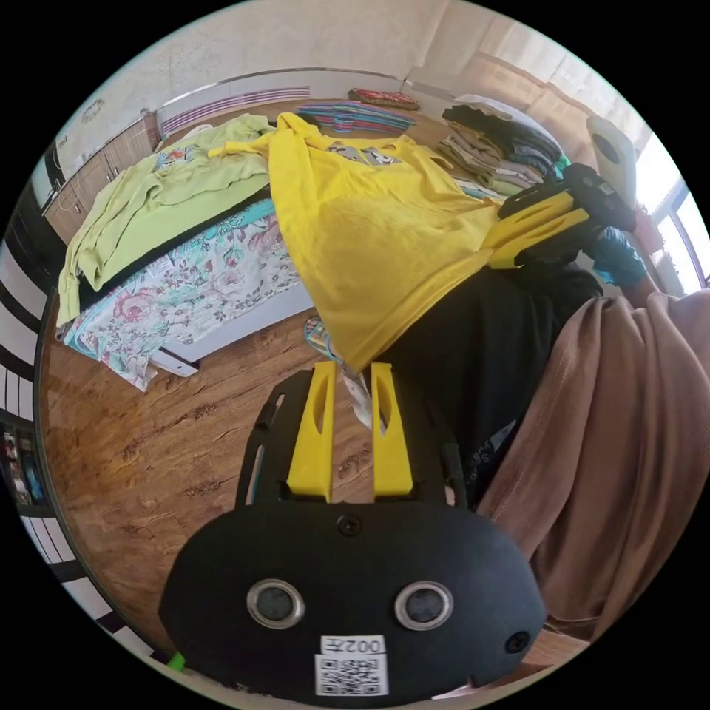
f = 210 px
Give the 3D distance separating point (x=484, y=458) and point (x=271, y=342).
84.7 cm
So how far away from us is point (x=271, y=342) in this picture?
82.5 cm
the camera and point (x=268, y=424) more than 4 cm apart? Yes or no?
Yes
